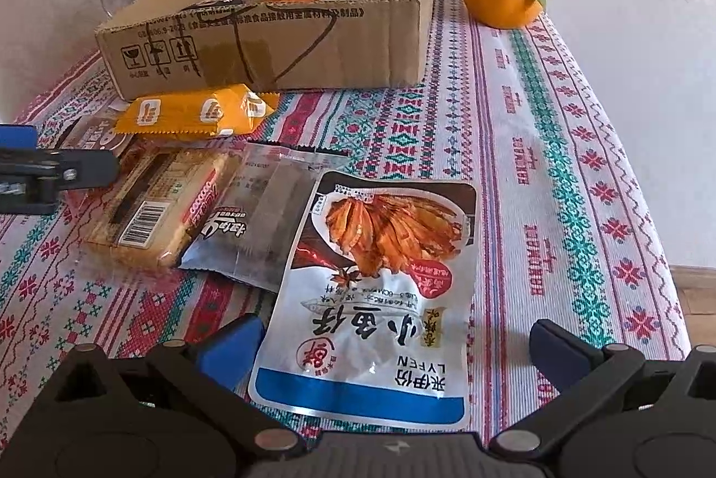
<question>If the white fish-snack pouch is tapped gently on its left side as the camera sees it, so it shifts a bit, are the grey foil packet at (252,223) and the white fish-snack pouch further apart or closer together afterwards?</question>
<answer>further apart</answer>
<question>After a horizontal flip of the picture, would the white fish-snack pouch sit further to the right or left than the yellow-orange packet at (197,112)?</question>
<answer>left</answer>
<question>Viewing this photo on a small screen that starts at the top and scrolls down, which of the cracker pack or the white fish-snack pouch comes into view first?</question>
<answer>the cracker pack</answer>
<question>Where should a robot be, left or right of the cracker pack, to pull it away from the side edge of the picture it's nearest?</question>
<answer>right</answer>
